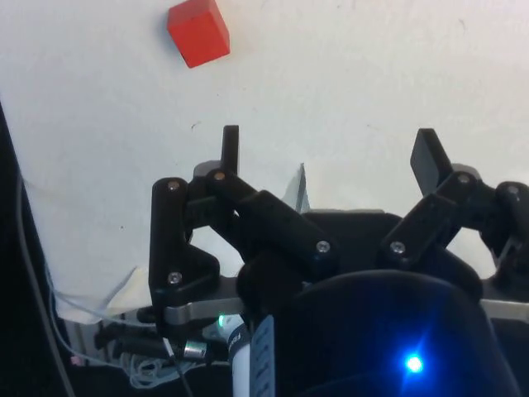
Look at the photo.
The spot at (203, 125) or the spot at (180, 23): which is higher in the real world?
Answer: The spot at (180, 23).
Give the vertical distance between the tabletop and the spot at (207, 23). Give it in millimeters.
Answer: 54 mm.
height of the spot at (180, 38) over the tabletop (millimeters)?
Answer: 53 mm.
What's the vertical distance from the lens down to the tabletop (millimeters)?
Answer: 558 mm.
